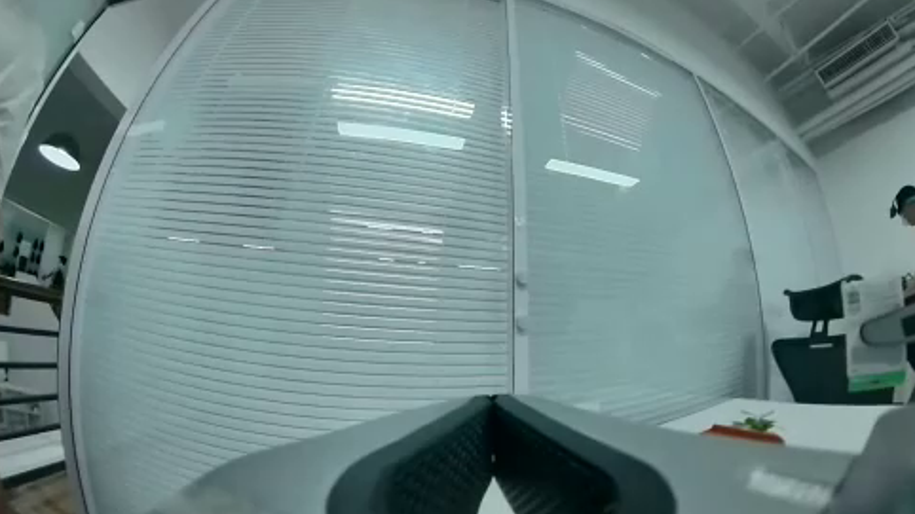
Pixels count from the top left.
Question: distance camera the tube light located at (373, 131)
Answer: Looks like 25.1 inches.

